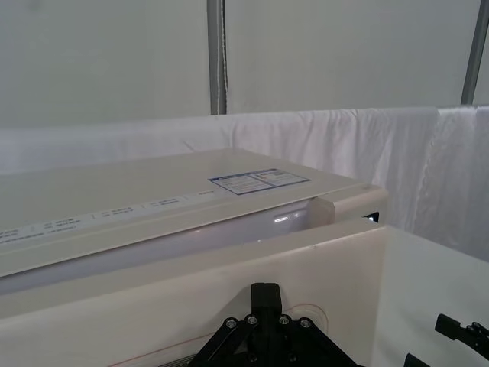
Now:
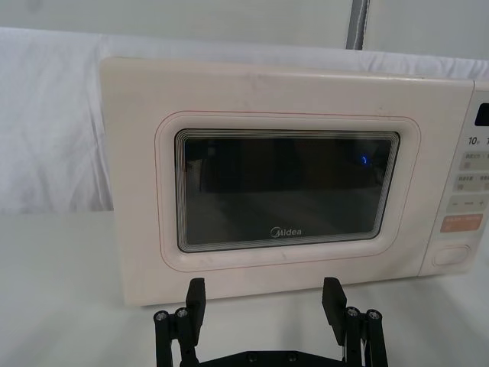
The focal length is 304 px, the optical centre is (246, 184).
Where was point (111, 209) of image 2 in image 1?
out of view
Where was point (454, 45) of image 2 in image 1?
[310, 90]
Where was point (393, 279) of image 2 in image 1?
out of view
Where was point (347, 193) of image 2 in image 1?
out of view
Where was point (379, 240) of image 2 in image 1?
out of view
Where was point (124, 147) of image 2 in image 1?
out of view
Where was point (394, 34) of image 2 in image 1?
[256, 84]
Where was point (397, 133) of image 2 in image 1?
hidden
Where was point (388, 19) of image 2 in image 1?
[247, 70]
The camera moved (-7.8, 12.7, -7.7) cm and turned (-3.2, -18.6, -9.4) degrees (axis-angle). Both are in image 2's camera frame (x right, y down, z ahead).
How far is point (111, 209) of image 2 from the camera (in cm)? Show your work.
Match in image 1: out of view, so can't triangulate
Estimated depth ≈ 62.2 cm
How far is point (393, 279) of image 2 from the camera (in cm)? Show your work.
Match in image 1: out of view, so can't triangulate
Estimated depth ≈ 38.6 cm
